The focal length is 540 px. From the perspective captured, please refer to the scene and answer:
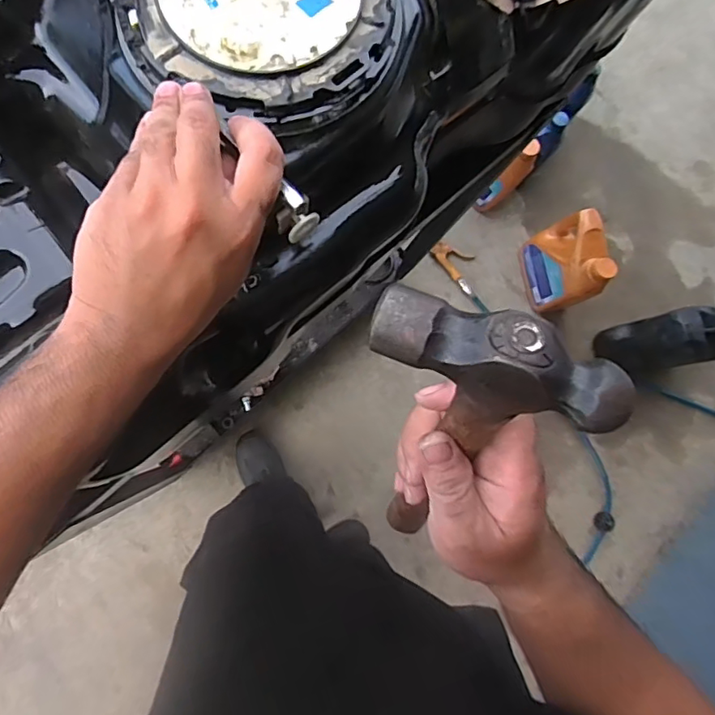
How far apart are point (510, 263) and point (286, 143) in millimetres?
1414

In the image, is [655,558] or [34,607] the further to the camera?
[655,558]

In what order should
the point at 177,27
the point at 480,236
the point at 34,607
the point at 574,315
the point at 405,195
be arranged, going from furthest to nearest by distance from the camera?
the point at 574,315, the point at 480,236, the point at 34,607, the point at 405,195, the point at 177,27

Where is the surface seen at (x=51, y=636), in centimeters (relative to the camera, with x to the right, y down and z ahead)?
(-75.9, 68.3, 134.6)

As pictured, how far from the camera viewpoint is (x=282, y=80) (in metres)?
0.310

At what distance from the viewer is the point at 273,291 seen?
0.433 meters

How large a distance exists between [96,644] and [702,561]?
65.81 inches

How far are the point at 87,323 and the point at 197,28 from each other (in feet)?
0.646

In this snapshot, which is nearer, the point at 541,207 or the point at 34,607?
the point at 34,607

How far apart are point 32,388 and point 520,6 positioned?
16.92 inches

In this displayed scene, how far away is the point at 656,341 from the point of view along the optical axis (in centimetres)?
137.8

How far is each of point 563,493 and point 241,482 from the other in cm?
87.7

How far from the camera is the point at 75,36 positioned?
1.268ft

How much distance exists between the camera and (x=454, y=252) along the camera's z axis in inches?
63.38

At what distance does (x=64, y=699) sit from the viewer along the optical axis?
1.378 m

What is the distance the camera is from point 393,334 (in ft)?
0.669

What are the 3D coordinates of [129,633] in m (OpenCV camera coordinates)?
(-0.579, 0.688, 1.388)

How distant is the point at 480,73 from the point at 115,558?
1.370 m

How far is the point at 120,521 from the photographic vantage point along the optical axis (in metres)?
1.358

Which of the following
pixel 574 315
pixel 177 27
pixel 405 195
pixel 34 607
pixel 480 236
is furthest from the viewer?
pixel 574 315

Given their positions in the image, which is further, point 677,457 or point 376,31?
point 677,457

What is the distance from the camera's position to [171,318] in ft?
0.860

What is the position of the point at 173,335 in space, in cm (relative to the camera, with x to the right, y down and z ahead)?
(-9.4, -1.2, 26.7)
